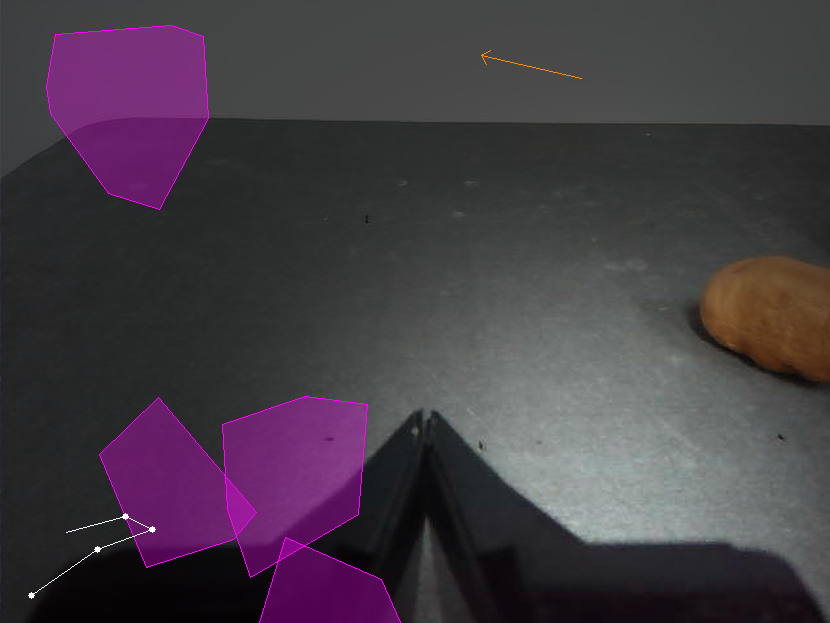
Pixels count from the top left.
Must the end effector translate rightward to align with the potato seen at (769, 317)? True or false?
True.
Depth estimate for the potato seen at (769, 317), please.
Approx. 307mm.
